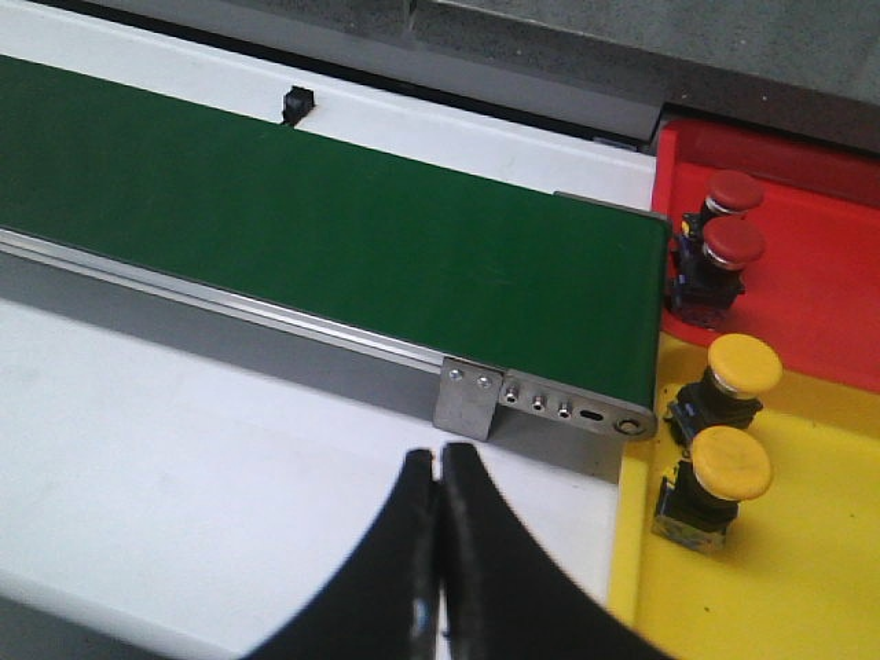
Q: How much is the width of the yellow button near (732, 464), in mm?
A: Maybe 36 millimetres.
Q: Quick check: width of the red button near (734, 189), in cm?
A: Roughly 3.5 centimetres.
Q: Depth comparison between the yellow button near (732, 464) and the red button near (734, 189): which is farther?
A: Farther: the red button
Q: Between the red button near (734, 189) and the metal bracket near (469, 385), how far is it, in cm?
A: 23.2 centimetres
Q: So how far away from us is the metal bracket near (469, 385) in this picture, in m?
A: 0.362 metres.
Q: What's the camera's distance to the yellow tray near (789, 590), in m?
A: The yellow tray near (789, 590) sits about 0.356 metres away.
